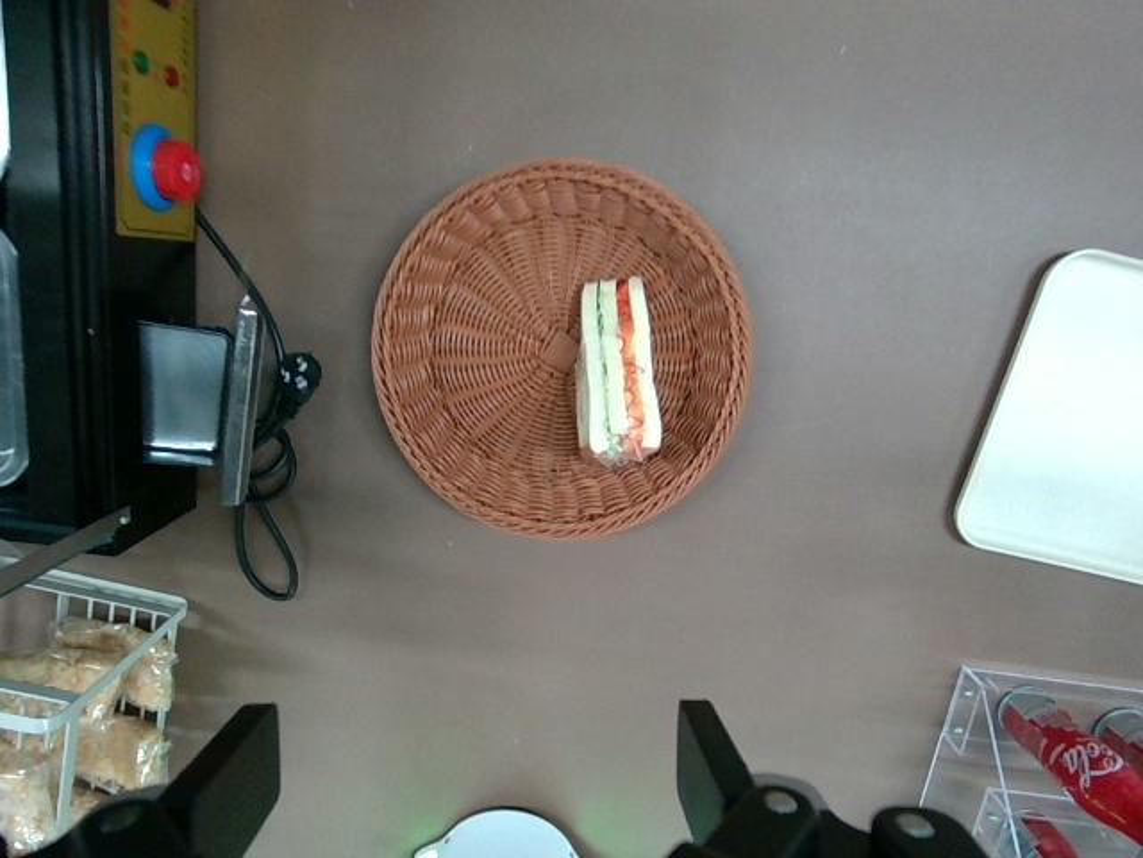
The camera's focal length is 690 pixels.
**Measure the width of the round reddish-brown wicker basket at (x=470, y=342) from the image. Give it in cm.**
Measured across, the round reddish-brown wicker basket at (x=470, y=342) comes to 29.2 centimeters.

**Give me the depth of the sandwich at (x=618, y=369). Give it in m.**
The camera is separated from the sandwich at (x=618, y=369) by 0.501 meters.

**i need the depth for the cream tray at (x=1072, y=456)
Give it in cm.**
Relative to the camera, the cream tray at (x=1072, y=456) sits at a depth of 60.0 centimeters.

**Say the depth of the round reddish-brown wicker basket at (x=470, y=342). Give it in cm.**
In this image, the depth of the round reddish-brown wicker basket at (x=470, y=342) is roughly 57.0 centimeters.

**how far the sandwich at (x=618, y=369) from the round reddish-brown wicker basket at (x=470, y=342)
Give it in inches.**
The distance from the sandwich at (x=618, y=369) to the round reddish-brown wicker basket at (x=470, y=342) is 5.5 inches.

